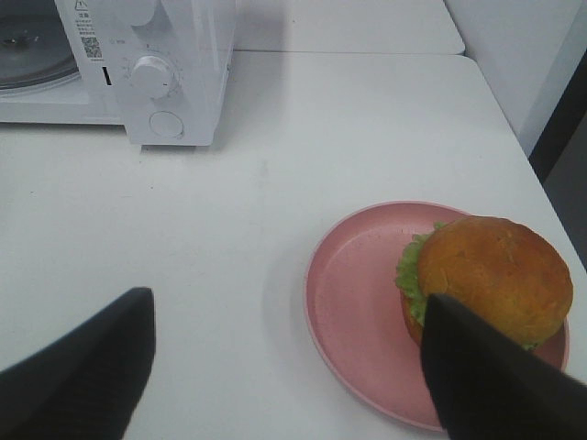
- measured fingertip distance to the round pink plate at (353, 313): 27.6 cm
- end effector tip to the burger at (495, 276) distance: 22.8 cm
